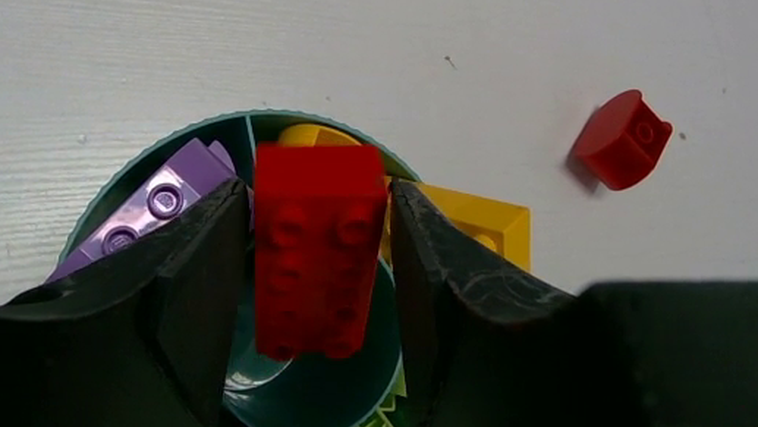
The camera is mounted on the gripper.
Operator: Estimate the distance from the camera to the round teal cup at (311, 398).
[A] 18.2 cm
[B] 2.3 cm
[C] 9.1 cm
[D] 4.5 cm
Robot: [A]
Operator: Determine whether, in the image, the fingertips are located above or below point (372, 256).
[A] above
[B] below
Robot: [A]
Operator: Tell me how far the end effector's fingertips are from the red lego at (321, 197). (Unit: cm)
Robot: 1.6 cm
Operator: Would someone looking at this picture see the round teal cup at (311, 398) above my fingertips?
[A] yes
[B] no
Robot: [B]
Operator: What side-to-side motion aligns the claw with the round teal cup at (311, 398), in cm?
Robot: Left: 0.3 cm
